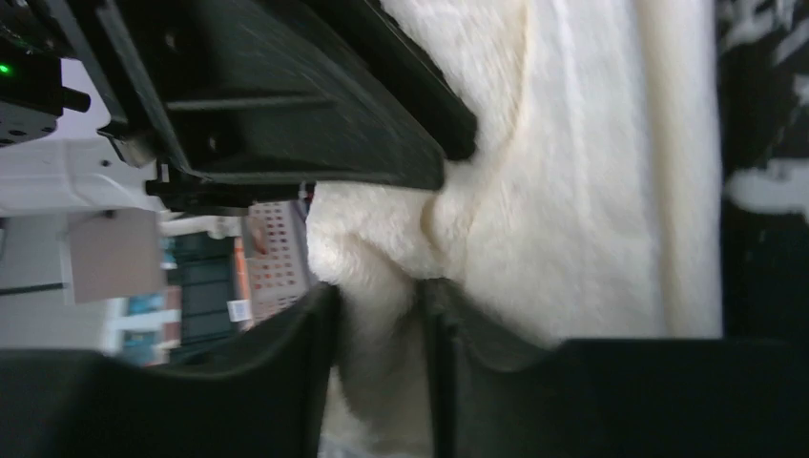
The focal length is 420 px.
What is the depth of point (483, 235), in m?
0.117
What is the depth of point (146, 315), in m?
2.514
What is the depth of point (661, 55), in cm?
7.5
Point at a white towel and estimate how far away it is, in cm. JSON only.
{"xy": [566, 226], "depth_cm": 9.5}
